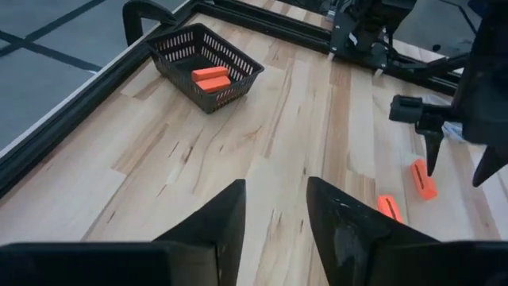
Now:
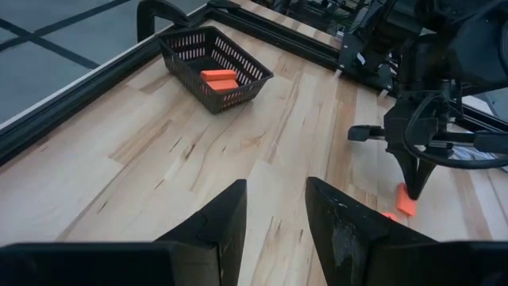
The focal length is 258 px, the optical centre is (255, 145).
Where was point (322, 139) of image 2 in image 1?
[318, 127]
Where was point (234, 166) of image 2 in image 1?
[232, 164]
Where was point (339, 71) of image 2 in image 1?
[331, 54]
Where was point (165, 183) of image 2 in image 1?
[167, 188]
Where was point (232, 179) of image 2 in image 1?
[231, 179]
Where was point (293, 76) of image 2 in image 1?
[285, 65]
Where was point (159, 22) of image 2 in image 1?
[146, 23]
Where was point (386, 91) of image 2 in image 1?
[380, 70]
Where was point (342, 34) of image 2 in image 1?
[333, 13]
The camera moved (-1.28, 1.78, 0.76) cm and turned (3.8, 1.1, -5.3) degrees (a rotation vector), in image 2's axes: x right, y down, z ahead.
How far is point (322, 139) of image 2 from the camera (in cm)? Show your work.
In image 1: (318, 127)
Lens distortion: small
With the camera's turn undone = (318, 127) rotated by (-3.8, -1.1, 5.3) degrees = (313, 150)
Shift in y = 150 − 139 = 11 px
Pixels from centre = 150 − 145 = 5 px
Depth = (focal length × move down − pixels from centre × move ahead) ÷ shift = (258 × 1.78 − 5 × 0.76) ÷ 11 = (459.24 − 3.8) ÷ 11 = 455.44 ÷ 11 = 41.4 cm
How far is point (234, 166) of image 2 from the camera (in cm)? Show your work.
In image 1: (232, 164)
Lens distortion: small
With the camera's turn undone = (232, 164) rotated by (-3.8, -1.1, 5.3) degrees = (224, 179)
Shift in y = 179 − 166 = 13 px
Pixels from centre = 179 − 145 = 34 px
Depth = (focal length × move down − pixels from centre × move ahead) ÷ shift = (258 × 1.78 − 34 × 0.76) ÷ 13 = (459.24 − 25.84) ÷ 13 = 433.4 ÷ 13 = 33.3 cm
